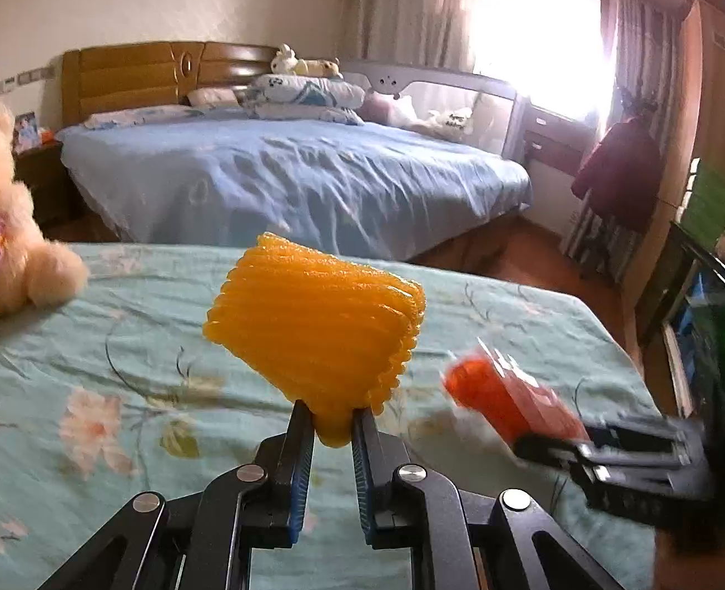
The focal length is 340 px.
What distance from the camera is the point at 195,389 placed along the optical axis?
0.19 metres

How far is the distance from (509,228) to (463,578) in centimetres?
183.4

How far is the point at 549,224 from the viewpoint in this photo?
7.713ft

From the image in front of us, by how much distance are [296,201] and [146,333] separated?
11.87 inches

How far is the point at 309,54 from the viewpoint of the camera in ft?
8.46

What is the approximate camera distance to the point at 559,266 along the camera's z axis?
193.8cm

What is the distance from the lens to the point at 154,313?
244mm

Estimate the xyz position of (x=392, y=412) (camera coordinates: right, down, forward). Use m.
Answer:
(0.020, 0.074, 0.211)

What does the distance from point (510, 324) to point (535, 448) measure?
175mm

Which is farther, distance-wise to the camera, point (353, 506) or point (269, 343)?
point (353, 506)

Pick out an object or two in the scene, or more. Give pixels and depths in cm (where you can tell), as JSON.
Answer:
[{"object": "wooden headboard", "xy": [156, 78], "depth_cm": 162.6}, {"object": "orange foam net", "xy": [317, 335]}]

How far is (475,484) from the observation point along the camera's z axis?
172 millimetres

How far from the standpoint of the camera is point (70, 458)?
0.405 ft

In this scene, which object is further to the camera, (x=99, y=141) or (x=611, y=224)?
(x=611, y=224)

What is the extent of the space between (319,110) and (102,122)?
115.6 cm

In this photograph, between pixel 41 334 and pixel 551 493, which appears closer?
pixel 551 493

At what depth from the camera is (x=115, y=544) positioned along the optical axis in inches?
1.64

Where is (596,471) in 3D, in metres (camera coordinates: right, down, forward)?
(0.115, 0.079, 0.120)
